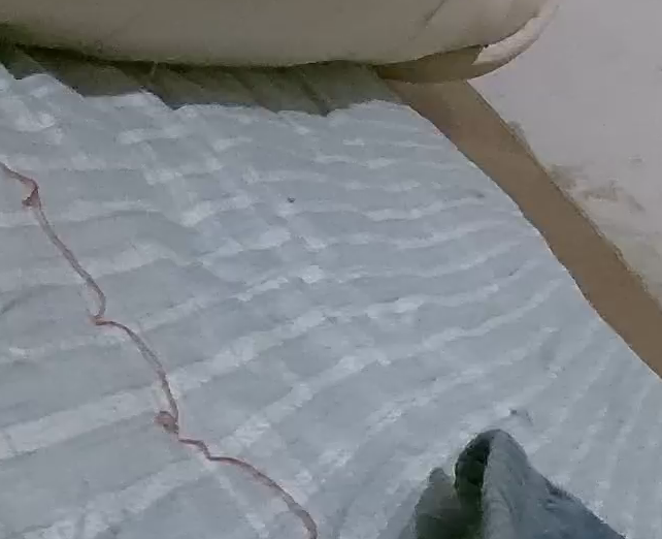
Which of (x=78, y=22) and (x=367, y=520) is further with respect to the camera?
(x=78, y=22)

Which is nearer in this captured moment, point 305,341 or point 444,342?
point 305,341

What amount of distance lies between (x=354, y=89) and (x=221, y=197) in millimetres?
267

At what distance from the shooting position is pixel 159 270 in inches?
8.07

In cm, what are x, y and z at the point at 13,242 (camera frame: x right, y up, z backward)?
(-7.2, 1.0, -16.6)

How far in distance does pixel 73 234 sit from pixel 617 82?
131.4 cm

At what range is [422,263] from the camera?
1.171 ft

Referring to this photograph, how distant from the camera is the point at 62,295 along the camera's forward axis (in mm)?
167

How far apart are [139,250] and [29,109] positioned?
0.059 m

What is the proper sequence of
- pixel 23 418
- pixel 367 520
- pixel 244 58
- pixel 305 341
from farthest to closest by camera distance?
pixel 244 58, pixel 305 341, pixel 367 520, pixel 23 418

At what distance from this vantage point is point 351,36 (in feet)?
1.312

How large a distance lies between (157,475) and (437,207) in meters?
0.315

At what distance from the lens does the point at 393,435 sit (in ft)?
0.726

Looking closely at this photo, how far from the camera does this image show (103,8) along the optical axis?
236 mm

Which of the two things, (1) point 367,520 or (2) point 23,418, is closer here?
(2) point 23,418

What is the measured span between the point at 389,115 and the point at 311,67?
70 millimetres

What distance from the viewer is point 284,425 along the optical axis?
18.9cm

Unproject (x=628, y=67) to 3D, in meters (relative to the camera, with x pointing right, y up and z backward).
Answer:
(0.521, 0.395, -1.305)

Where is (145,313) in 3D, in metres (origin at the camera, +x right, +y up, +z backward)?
(-0.046, -0.009, -0.187)

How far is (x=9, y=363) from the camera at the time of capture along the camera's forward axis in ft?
0.457

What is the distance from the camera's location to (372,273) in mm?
307

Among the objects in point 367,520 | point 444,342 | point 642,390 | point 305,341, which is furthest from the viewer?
point 642,390
